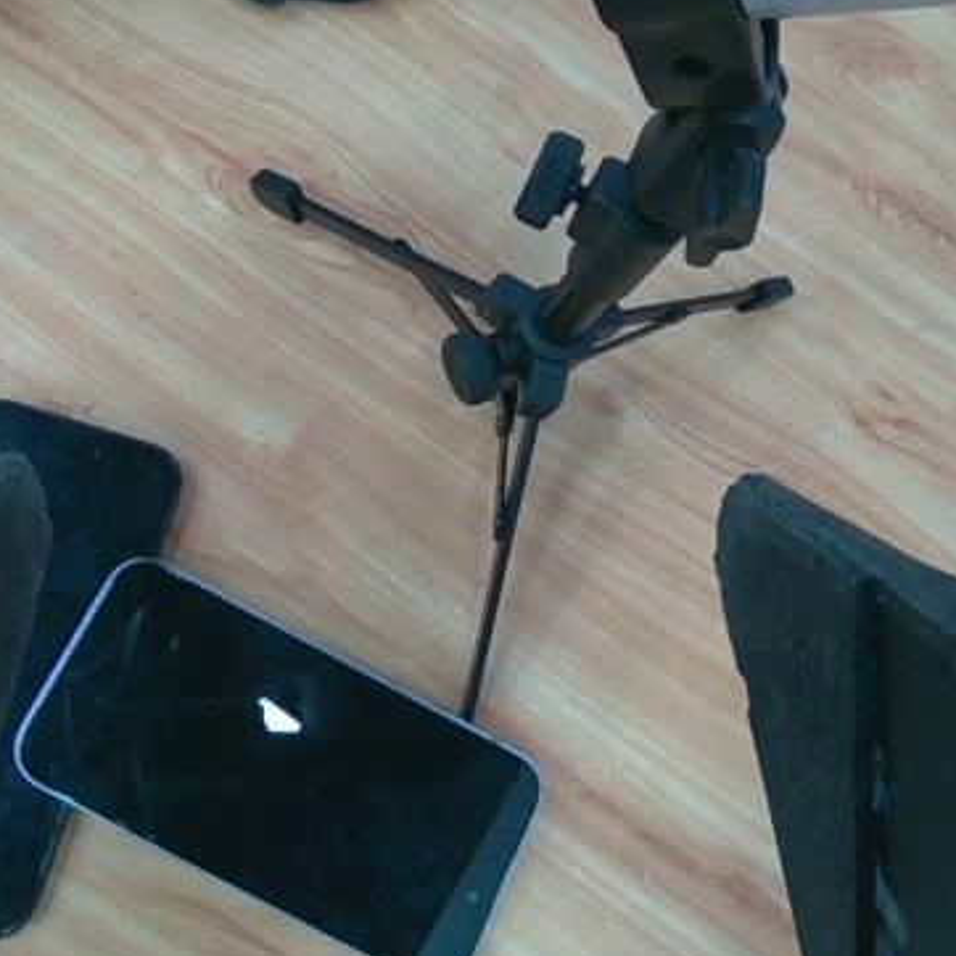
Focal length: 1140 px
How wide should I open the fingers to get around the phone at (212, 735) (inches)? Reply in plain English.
A grasp on the phone at (212, 735) requires a jaw opening of about 2.7 inches.
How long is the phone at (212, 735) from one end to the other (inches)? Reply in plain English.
The maximum extent of the phone at (212, 735) is roughly 5.8 inches.
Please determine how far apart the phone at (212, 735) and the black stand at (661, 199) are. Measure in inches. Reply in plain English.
The distance separating the phone at (212, 735) and the black stand at (661, 199) is roughly 8.2 inches.
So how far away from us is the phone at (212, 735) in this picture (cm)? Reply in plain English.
From the viewpoint of this photo, the phone at (212, 735) is 33.0 centimeters away.
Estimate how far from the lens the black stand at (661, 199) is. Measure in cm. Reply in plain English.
Along the camera's viewing axis, the black stand at (661, 199) is 22.2 centimeters out.
